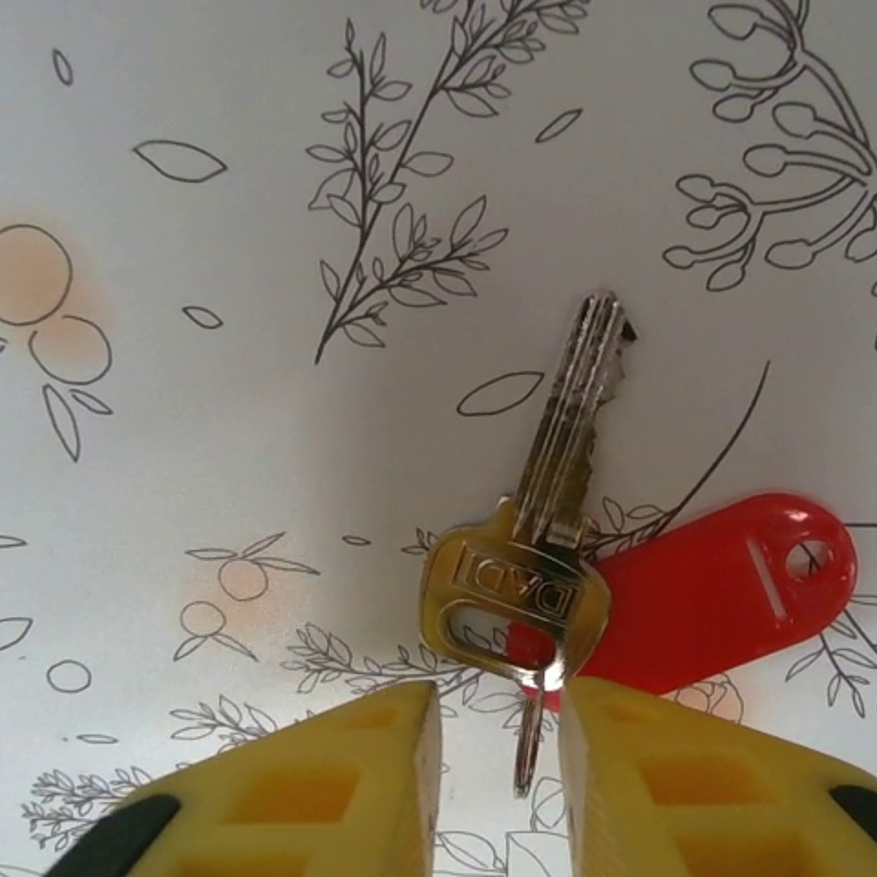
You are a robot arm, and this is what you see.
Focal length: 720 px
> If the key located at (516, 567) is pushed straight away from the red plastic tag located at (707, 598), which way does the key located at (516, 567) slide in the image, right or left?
left
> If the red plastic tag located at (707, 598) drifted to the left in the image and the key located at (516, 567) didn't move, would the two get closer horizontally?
yes
